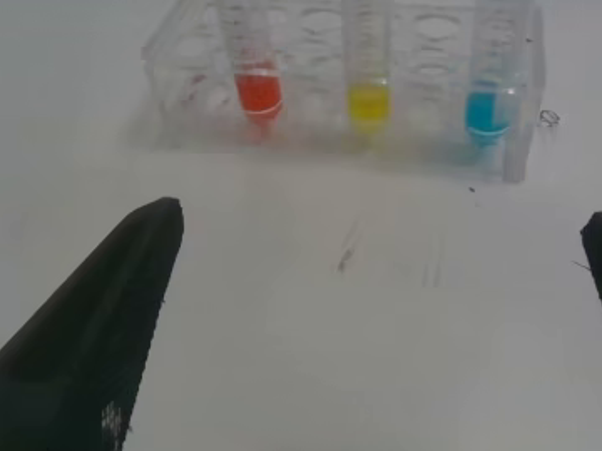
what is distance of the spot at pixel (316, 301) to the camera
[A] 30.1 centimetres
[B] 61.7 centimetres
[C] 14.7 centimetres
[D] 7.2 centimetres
A
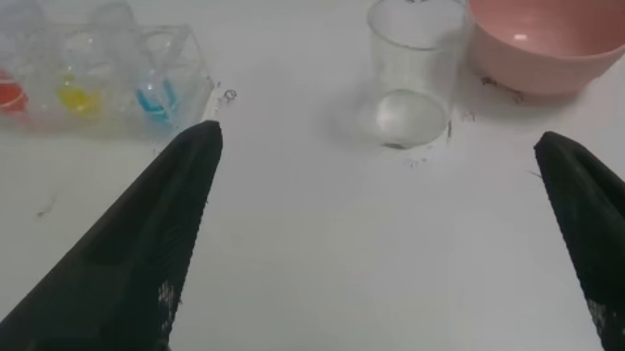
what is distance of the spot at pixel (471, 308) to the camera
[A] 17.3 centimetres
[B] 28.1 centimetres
B
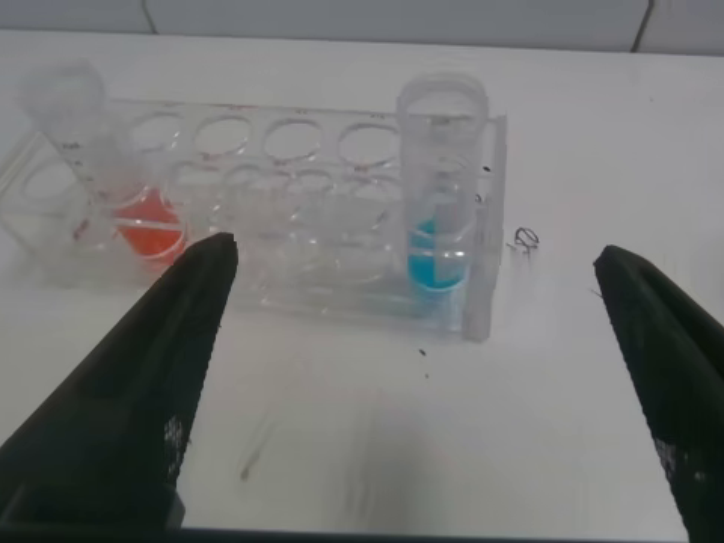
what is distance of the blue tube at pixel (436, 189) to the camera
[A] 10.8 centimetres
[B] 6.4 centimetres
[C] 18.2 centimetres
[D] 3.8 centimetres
C
